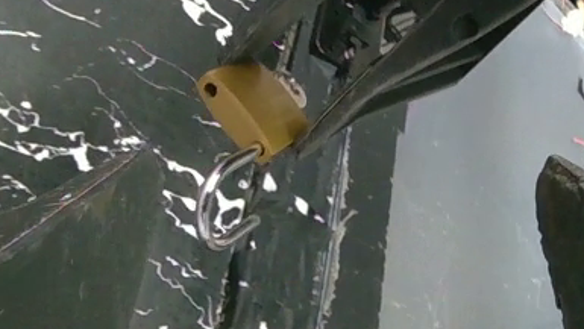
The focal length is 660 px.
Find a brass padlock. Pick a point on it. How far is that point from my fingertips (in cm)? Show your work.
Where the fingertips would meet: at (341, 161), depth ≈ 14.9 cm
Brass padlock: at (249, 100), depth ≈ 22.6 cm
Forward = object depth − fingertip depth = 22.6 − 14.9 = 7.7 cm
Right of the fingertips ≈ -3.3 cm
Down from the fingertips ≈ -1.2 cm
Distance = √(forward² + right² + down²) = √(7.7² + (-3.3)² + (-1.2)²) = 8.5 cm
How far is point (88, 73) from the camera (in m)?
0.380
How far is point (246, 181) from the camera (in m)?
0.432
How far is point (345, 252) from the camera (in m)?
0.469
